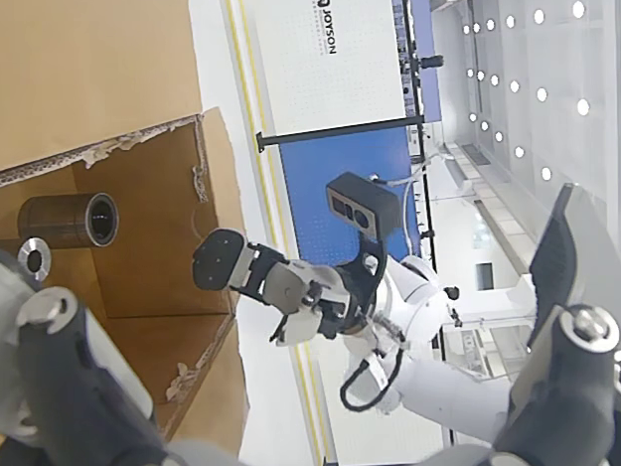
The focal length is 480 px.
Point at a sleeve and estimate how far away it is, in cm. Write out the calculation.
Location: (71, 222)
Endpoints: (66, 193), (69, 248)
Size in pixels = √((69 - 66)² + (248 - 193)²) = 55 px
Actual size ≈ 5.2 cm
Distance = focal length × actual size / size in pixels = 480 × 5.2 / 55 = 45.4 cm
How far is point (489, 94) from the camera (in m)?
7.62
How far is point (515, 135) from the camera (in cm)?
764.8
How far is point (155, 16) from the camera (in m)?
0.37
